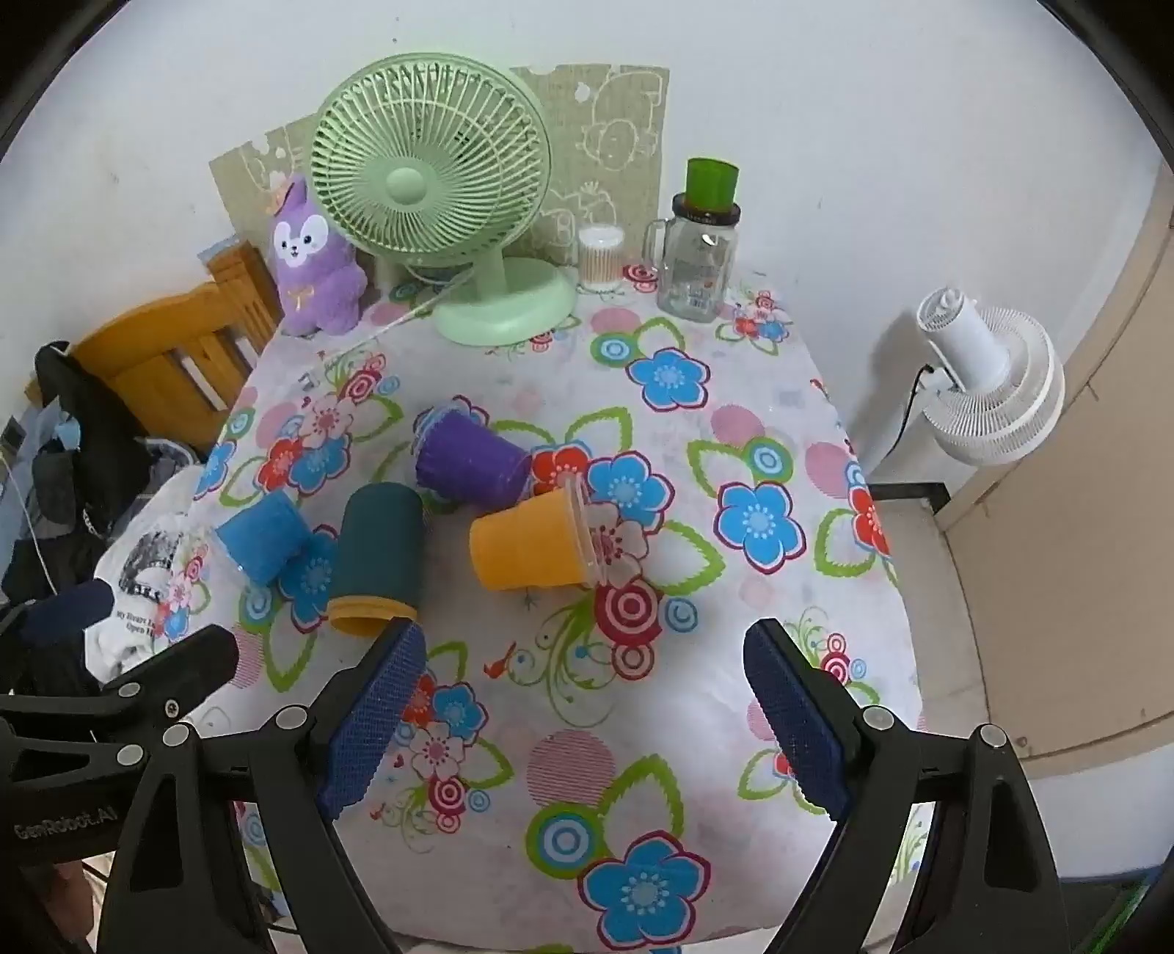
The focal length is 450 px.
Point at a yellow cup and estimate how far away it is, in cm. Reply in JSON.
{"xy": [536, 541], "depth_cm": 28.3}
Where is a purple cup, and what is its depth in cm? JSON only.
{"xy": [467, 461], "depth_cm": 32.1}
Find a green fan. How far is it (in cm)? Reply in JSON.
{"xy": [430, 150], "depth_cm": 24.3}
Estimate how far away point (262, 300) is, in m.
0.49
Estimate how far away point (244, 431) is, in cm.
42.2
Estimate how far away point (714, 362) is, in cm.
45.0
